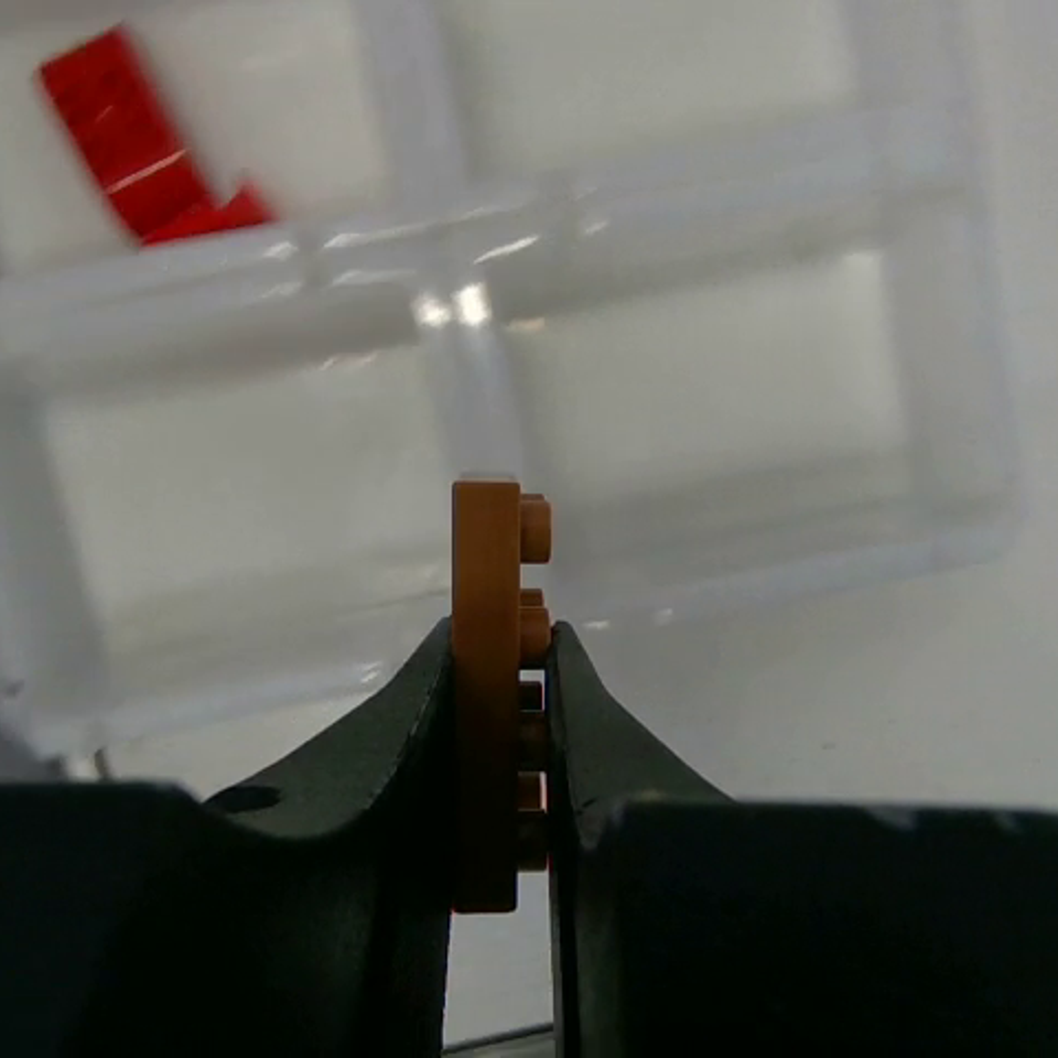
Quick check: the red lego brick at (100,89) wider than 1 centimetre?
yes
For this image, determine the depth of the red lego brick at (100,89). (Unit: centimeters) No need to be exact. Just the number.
27
